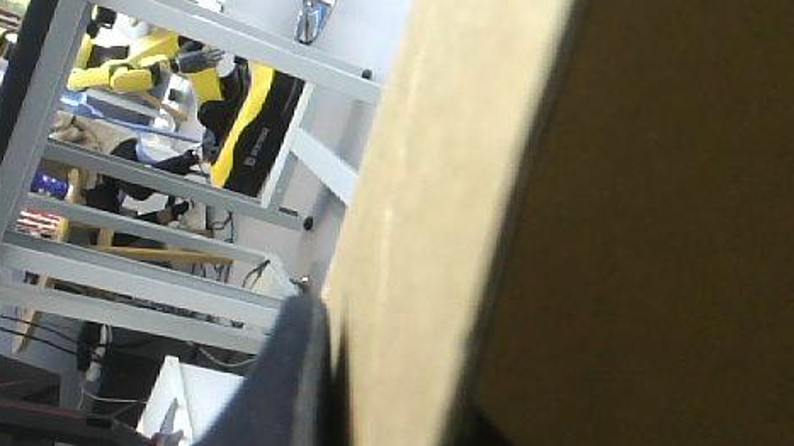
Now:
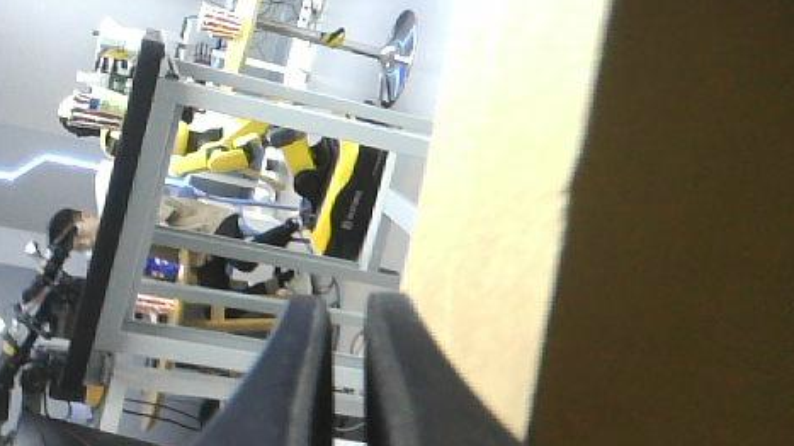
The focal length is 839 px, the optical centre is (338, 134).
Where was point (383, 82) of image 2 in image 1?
[302, 21]
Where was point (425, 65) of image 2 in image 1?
[347, 9]
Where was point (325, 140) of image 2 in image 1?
[237, 71]
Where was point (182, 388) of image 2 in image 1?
[62, 309]
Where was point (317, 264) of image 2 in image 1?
[214, 196]
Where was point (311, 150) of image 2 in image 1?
[220, 81]
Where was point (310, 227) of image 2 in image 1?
[211, 160]
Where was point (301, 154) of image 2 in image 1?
[209, 83]
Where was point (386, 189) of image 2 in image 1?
[297, 127]
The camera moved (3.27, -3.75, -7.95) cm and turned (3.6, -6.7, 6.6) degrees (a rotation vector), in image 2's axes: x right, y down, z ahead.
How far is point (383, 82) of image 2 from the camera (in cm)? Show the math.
Same point in image 1: (302, 21)
Lens distortion: small
With the camera's turn undone = (302, 21) rotated by (-3.6, 6.7, -6.6) degrees = (390, 73)
Shift in y = 73 − 82 = -9 px, too small to triangulate
Depth by eye ≈ 385.3 cm
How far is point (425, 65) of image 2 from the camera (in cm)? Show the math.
Same point in image 1: (347, 9)
Lens distortion: small
With the camera's turn undone = (347, 9) rotated by (-3.6, 6.7, -6.6) degrees = (434, 56)
Shift in x = 434 − 425 = 9 px, too small to triangulate
Depth by eye ≈ 338.4 cm
